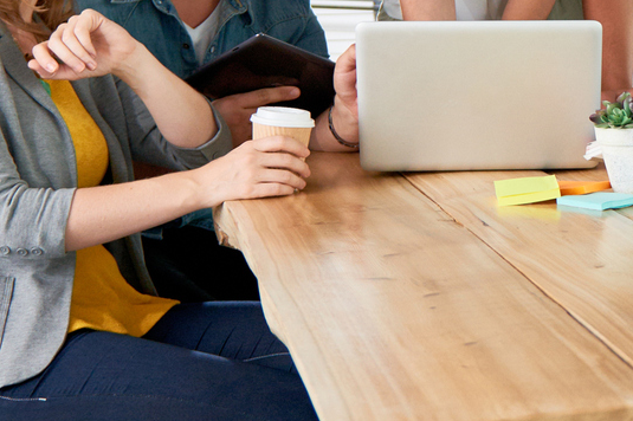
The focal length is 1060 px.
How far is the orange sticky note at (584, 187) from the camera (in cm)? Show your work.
Edge pixels: (559, 188), (610, 188)
True span ~ 6.2 cm
Span in the image = 610 - 559 = 51 px
Depth = focal length * true span / span in the image = 1060 * 6.2 / 51 = 128.9 cm
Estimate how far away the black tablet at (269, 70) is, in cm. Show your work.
Edge pixels: (190, 75), (333, 104)
True span ~ 22.6 cm
Span in the image = sqrt((333 - 190)**2 + (104 - 75)**2) = 146 px
Depth = focal length * true span / span in the image = 1060 * 22.6 / 146 = 164.1 cm
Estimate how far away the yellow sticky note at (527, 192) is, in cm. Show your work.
Edge pixels: (495, 194), (559, 187)
True span ~ 7.4 cm
Span in the image = sqrt((559 - 495)**2 + (194 - 187)**2) = 64 px
Depth = focal length * true span / span in the image = 1060 * 7.4 / 64 = 122.6 cm
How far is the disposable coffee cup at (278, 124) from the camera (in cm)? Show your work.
Edge pixels: (250, 117), (314, 126)
True span ~ 8.2 cm
Span in the image = sqrt((314 - 250)**2 + (126 - 117)**2) = 65 px
Depth = focal length * true span / span in the image = 1060 * 8.2 / 65 = 133.7 cm
